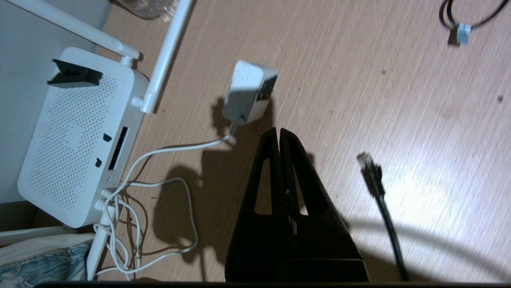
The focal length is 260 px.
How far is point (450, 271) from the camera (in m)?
0.237
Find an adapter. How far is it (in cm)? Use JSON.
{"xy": [251, 95], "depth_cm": 24.0}
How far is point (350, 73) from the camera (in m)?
0.281
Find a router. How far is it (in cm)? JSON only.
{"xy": [80, 135], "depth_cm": 33.2}
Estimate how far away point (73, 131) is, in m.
0.334
